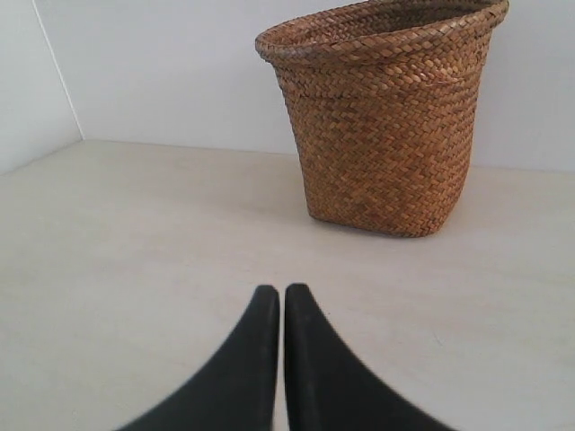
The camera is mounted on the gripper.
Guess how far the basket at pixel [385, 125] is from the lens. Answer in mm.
roughly 438 millimeters

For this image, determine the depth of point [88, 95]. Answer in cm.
roughly 100.9 centimeters

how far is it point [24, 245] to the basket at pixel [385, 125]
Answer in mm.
roughly 540 millimeters

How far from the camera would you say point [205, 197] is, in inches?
roughly 27.8 inches

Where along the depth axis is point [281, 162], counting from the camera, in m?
roughly 0.789 meters

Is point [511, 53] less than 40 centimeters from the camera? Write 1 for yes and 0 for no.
0

